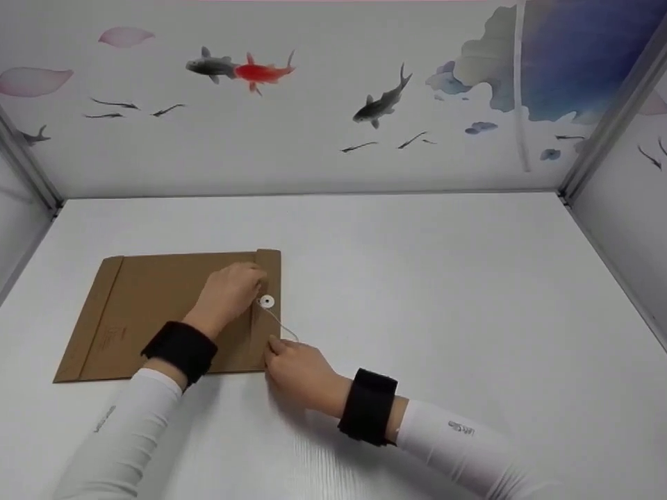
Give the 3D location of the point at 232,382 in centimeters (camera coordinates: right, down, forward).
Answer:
(-15.2, 19.8, 54.9)

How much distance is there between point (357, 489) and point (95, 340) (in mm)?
450

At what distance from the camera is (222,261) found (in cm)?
68.6

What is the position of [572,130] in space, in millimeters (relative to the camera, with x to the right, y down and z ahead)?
(510, -255, 799)

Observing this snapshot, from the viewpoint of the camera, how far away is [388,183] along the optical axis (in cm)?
86.2

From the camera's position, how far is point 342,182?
2.780 feet

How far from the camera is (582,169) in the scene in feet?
2.801

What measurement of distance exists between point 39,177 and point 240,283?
0.590m

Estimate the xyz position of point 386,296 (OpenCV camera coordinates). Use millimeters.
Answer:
(95, 83, 657)

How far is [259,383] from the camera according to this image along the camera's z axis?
550 millimetres

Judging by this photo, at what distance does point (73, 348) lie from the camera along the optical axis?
56.9 centimetres

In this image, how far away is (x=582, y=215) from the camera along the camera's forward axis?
0.882 meters

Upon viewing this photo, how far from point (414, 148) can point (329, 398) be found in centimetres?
57.5

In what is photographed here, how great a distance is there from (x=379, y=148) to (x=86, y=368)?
0.669 metres

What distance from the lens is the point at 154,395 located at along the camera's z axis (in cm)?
38.9

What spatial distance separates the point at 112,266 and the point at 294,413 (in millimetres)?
432

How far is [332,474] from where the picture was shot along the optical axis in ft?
1.582

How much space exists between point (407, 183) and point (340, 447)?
588 mm
